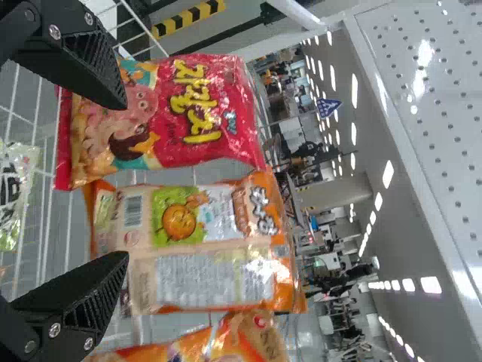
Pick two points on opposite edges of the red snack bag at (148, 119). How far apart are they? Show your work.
Actual size ≈ 22.3 cm
Opposite edges: (59, 129), (253, 108)
Size in pixels = √((253 - 59)² + (129 - 108)²) = 195 px
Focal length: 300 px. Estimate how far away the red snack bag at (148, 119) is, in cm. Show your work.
Distance from the camera = focal length × actual size / size in pixels = 300 × 22.3 / 195 = 34.3 cm
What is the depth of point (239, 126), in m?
0.35
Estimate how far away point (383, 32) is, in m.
0.37
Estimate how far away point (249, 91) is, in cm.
39.3
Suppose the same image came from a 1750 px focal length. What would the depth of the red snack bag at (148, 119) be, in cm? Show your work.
Distance from the camera = focal length × actual size / size in pixels = 1750 × 22.3 / 195 = 200.1 cm
